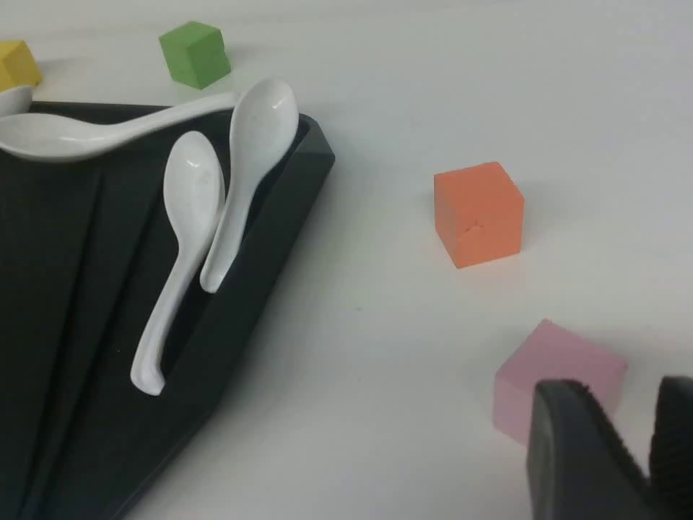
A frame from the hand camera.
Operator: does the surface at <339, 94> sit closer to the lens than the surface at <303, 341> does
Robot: No
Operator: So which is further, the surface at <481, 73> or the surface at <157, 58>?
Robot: The surface at <157, 58>
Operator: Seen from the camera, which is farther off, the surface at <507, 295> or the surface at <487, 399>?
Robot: The surface at <507, 295>
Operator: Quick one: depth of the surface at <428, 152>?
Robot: Around 15.6 inches
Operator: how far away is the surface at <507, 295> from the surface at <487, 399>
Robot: Around 2.3 inches
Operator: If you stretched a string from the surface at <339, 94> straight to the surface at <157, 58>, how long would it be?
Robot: Around 7.2 inches
